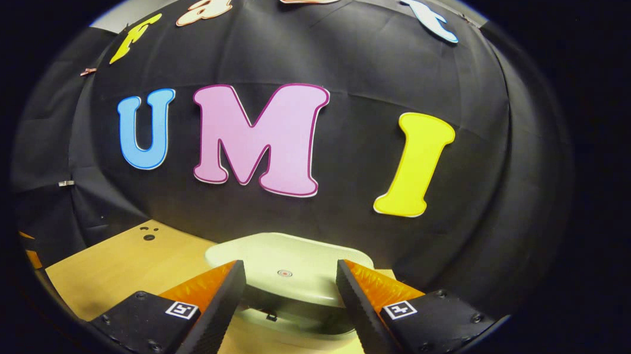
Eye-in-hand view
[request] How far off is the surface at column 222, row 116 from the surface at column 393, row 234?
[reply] 58.1 centimeters.
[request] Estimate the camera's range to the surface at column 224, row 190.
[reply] 47.8 centimeters.
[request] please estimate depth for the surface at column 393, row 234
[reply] 48.9 centimeters.
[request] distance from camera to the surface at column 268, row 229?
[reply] 51.2 centimeters.
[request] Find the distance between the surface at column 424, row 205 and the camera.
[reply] 44.5 centimeters.
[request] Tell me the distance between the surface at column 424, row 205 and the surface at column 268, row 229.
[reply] 44.0 centimeters.
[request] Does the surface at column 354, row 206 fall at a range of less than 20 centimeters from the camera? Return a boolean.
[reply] False
